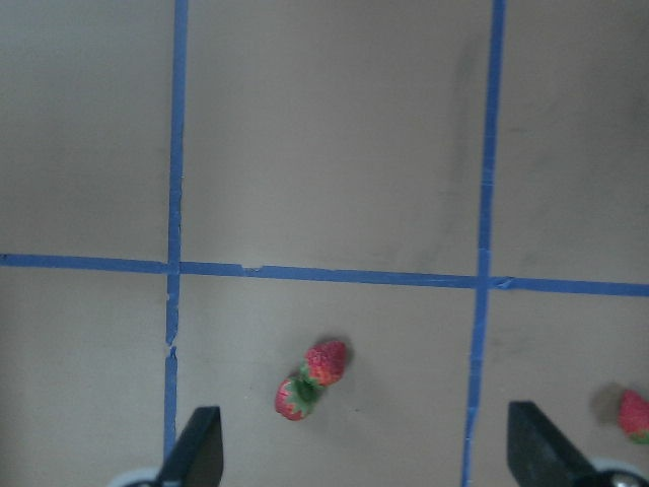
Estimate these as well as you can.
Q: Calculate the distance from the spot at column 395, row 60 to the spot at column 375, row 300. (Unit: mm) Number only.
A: 185
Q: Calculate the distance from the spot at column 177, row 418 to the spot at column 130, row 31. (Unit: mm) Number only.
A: 306
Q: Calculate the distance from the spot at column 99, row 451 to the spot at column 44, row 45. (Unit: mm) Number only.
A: 324
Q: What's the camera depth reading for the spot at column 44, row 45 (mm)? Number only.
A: 362
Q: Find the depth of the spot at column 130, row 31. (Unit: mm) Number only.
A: 360
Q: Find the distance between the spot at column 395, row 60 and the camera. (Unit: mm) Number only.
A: 356
